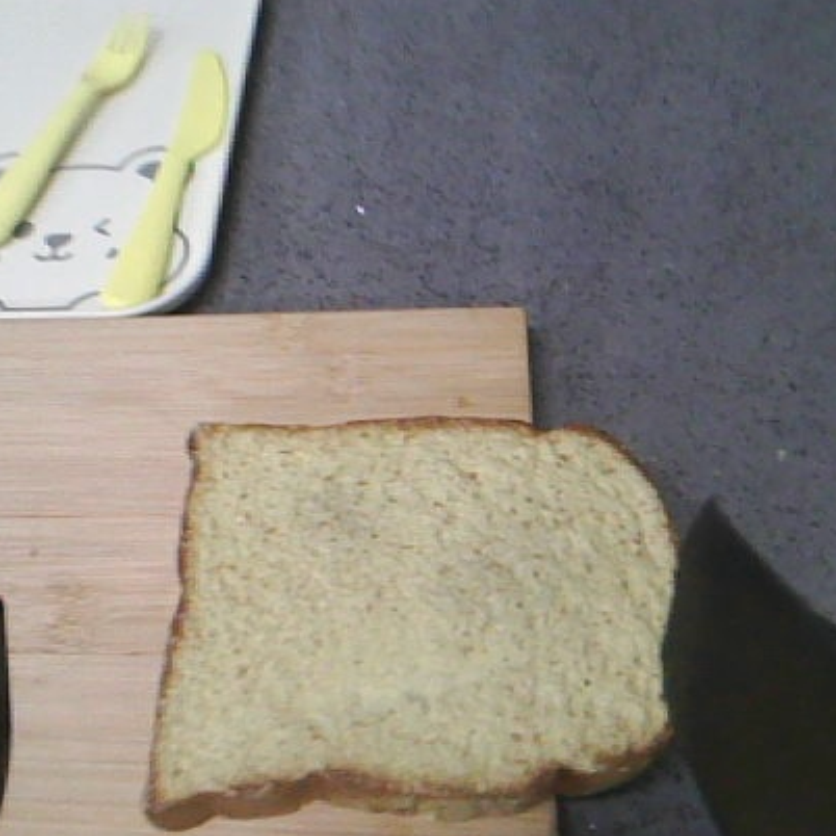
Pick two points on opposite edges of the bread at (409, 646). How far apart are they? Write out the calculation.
True span ≈ 11.5 cm
Edge pixels: (403, 421), (414, 812)
Apparent span = √((414 - 403)² + (812 - 421)²) = 391 px
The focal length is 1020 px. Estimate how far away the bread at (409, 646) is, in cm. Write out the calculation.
Distance = focal length × true span / apparent span = 1020 × 11.5 / 391 = 30.0 cm
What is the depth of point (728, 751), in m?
0.10
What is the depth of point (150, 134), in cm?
47.7
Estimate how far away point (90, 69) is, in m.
0.51
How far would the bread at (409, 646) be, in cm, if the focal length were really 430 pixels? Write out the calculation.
Distance = focal length × true span / apparent span = 430 × 11.5 / 391 = 12.6 cm
